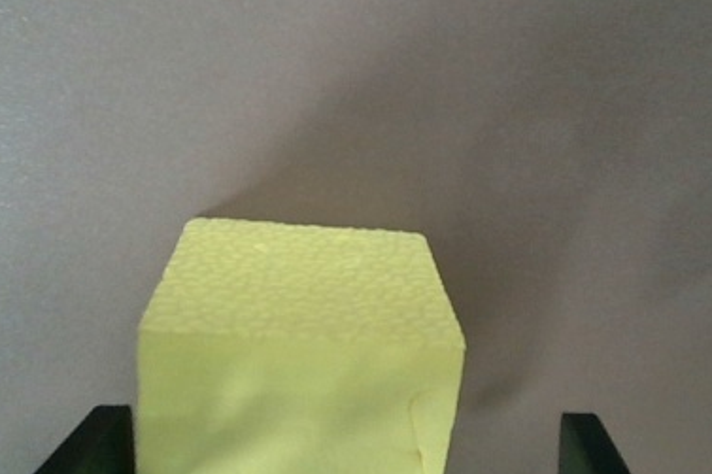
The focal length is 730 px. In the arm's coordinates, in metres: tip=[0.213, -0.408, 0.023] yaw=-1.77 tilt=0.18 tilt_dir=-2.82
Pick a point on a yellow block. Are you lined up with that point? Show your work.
Yellow block: pixel (301, 348)
Where the gripper would land: (347, 449)
Error right in the image ~ -0.008 m
Error up in the image ~ 0.039 m
Image right, in the arm's axes = (cos(yaw), sin(yaw)) = (cos(-1.77), sin(-1.77)) = (-0.198, -0.980)
Image up, in the arm's axes = (-sin(yaw), cos(yaw)) = (0.980, -0.198)
Move = error right * image right + error up * image up = -0.008 * (-0.198, -0.980) + 0.039 * (0.980, -0.198) = (0.040, 0.000) m
Goal = tip + move = (0.213, -0.408) + (0.040, 0.000) = (0.253, -0.408) m
Distance to move = sqrt(0.040**2 + 0.000**2) = 0.040 m
Lined up (within 0.02 m)? 0.040 >= 0.02, so no
